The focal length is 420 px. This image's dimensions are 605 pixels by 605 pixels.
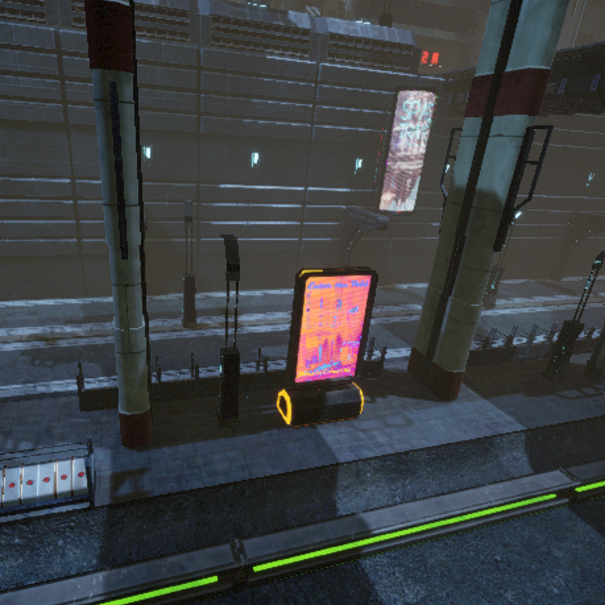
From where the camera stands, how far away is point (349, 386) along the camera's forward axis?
545 inches

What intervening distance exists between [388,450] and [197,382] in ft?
20.7

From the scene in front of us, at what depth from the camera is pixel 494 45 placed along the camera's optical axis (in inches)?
513

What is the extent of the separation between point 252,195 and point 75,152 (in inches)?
348

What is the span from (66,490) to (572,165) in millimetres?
35121

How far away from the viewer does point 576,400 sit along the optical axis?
1664cm

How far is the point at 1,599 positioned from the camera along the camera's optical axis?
722cm

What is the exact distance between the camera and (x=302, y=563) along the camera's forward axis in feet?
31.2

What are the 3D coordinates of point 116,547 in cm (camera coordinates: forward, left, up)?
(902, 430, -568)

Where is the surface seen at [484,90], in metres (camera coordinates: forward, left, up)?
(13.35, -5.20, 6.13)

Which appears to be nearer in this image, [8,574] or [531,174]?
[8,574]

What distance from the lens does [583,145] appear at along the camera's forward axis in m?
31.1

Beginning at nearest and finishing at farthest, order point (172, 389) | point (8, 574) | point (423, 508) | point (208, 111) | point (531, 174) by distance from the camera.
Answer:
point (8, 574), point (423, 508), point (172, 389), point (208, 111), point (531, 174)

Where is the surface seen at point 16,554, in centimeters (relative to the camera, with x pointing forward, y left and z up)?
(832, 628, -553)

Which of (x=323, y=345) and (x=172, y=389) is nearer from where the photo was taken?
(x=172, y=389)

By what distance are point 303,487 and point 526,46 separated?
12993mm

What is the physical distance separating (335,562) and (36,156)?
20.2 meters

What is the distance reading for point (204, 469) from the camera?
10.7 meters

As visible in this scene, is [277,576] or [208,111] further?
[208,111]

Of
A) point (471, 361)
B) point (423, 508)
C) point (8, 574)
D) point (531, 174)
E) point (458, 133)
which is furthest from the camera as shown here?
point (531, 174)

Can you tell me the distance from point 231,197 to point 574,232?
24912 mm

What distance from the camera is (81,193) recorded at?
19.5 meters

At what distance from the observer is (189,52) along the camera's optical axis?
19.5 metres
